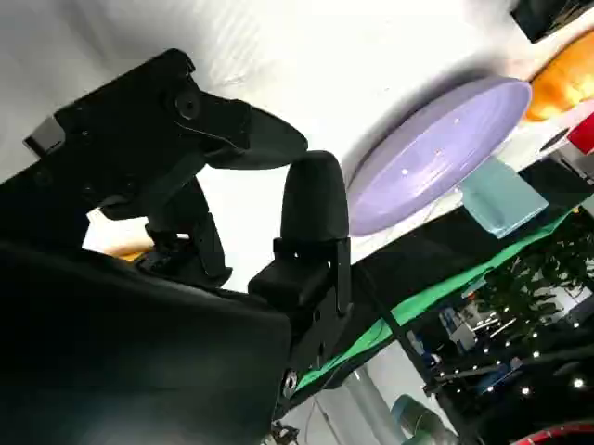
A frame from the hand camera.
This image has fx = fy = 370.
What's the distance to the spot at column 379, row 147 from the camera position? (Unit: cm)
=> 27.4
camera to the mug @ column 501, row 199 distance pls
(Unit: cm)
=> 47.0
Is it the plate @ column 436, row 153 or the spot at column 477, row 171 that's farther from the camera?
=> spot at column 477, row 171
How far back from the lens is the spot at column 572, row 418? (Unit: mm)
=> 4437
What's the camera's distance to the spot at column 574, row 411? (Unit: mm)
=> 4429
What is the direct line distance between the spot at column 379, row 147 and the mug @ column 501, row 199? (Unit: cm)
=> 28.4
